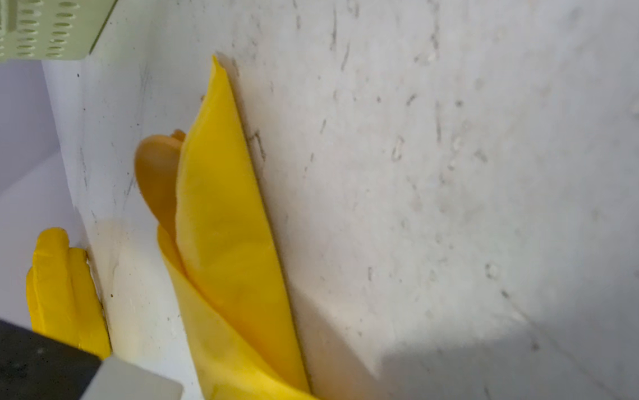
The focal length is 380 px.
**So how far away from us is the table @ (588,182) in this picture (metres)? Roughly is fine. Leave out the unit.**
0.05

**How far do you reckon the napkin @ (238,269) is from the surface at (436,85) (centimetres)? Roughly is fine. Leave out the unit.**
8

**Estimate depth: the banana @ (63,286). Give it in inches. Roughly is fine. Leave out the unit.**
19

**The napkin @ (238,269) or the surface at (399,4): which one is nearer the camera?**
surface at (399,4)

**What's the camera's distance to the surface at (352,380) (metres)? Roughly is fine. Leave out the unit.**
0.11

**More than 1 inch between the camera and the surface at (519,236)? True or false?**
true

